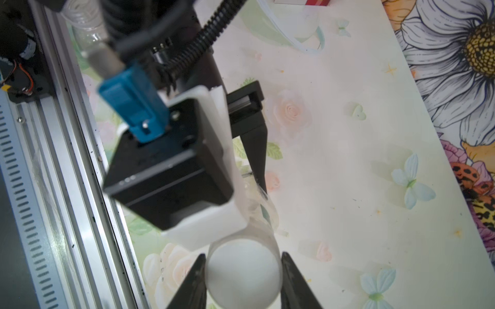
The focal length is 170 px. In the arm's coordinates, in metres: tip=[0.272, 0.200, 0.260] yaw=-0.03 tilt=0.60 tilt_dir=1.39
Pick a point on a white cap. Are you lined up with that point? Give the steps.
White cap: pixel (240, 273)
Where the gripper would land, going straight down: (244, 260)
Gap right in the image: about -0.003 m
Gap up in the image: about 0.000 m
Image right, in the arm's axes = (cos(yaw), sin(yaw)) = (cos(-0.03), sin(-0.03)) = (1.000, -0.030)
Image up, in the arm's axes = (-sin(yaw), cos(yaw)) = (0.030, 1.000)
Move = gap right * image right + gap up * image up = -0.003 * (1.000, -0.030) + 0.000 * (0.030, 1.000) = (-0.003, 0.000) m
Goal = tip + move = (0.272, 0.200) + (-0.003, 0.000) = (0.269, 0.200) m
Distance to move = sqrt((-0.003)^2 + 0.000^2) = 0.003 m
Lined up (within 0.02 m)? 0.003 < 0.02, so yes
